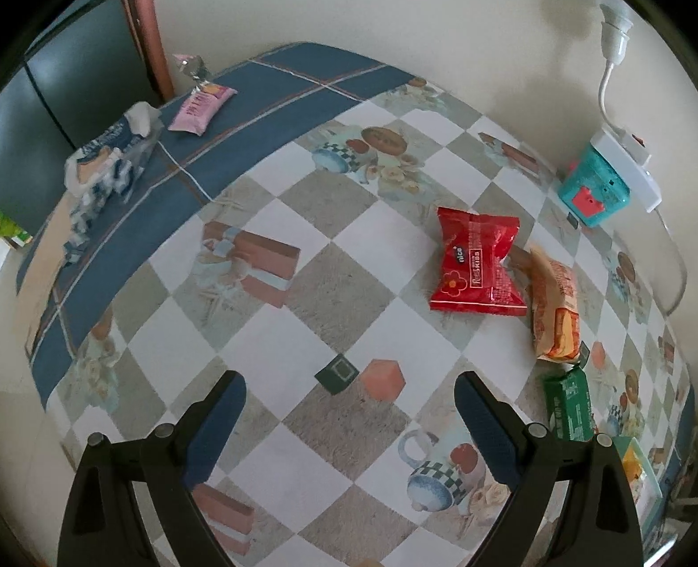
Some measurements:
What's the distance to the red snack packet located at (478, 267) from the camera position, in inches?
about 7.0 in
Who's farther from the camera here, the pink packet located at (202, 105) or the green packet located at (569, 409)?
the pink packet
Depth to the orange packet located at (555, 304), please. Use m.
about 0.176 m
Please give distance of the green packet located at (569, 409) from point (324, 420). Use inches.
about 7.8 in
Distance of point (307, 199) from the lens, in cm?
about 22.9 cm
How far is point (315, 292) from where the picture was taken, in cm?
about 19.9 cm
